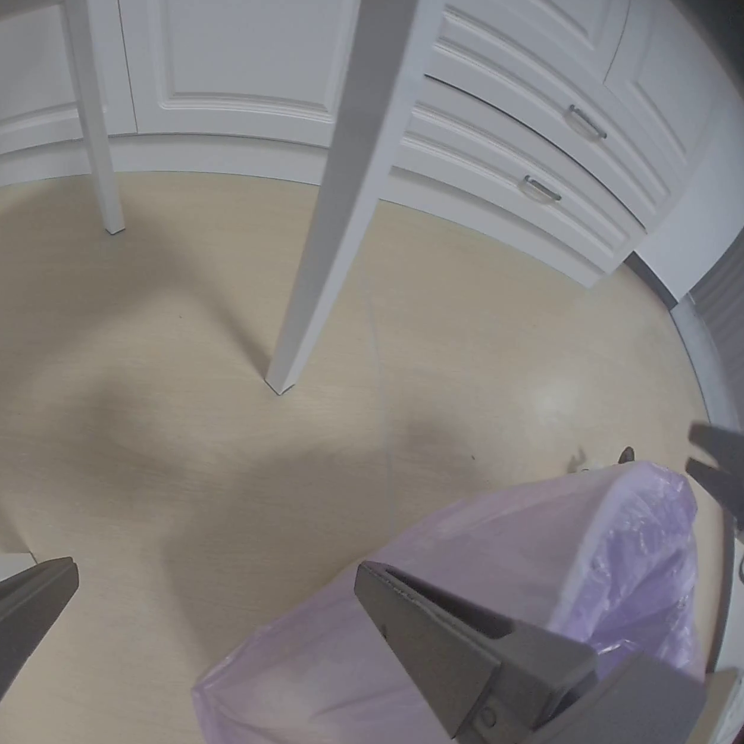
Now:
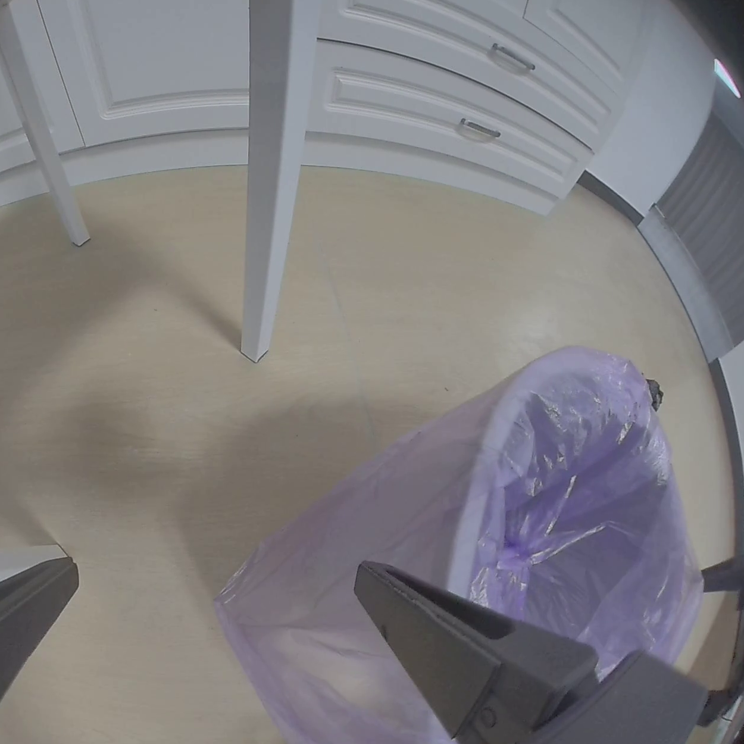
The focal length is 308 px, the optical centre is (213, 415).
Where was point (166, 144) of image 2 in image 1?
[221, 146]
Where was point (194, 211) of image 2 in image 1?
[239, 220]
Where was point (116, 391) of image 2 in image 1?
[123, 399]
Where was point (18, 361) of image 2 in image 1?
[26, 345]
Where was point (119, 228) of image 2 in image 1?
[158, 223]
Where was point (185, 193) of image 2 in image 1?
[232, 200]
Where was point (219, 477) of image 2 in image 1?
[219, 514]
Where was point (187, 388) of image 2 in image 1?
[200, 411]
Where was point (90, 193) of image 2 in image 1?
[133, 183]
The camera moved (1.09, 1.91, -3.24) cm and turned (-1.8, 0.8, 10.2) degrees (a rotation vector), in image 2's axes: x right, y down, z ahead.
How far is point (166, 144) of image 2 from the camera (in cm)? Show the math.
Same point in image 1: (221, 146)
Lens distortion: too large to triangulate
Depth by eye ≈ 47.8 cm
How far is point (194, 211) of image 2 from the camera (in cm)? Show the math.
Same point in image 1: (239, 220)
Lens distortion: too large to triangulate
Depth by eye ≈ 47.7 cm
